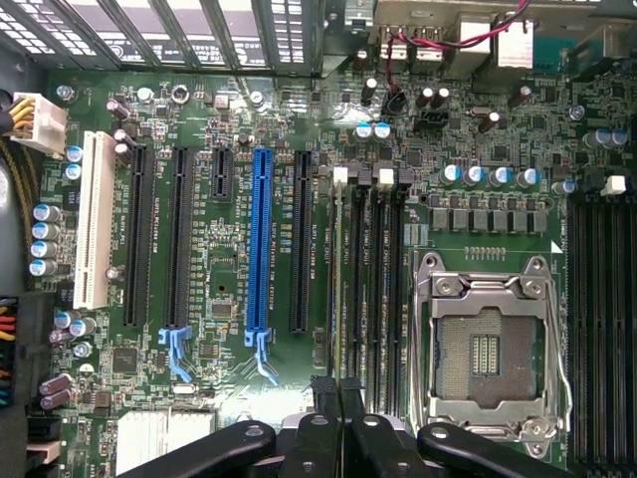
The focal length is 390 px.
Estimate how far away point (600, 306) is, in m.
0.200
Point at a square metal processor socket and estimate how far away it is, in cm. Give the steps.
Position in the image: (487, 350)
Opposite edges: (412, 352), (563, 357)
Span in pixels = √((563 − 412)² + (357 − 352)²) = 151 px
Actual span ≈ 7.8 cm
Depth = focal length × actual span / span in pixels = 390 × 7.8 / 151 = 20.1 cm
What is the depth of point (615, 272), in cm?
20.2
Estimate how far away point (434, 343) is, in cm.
19.6
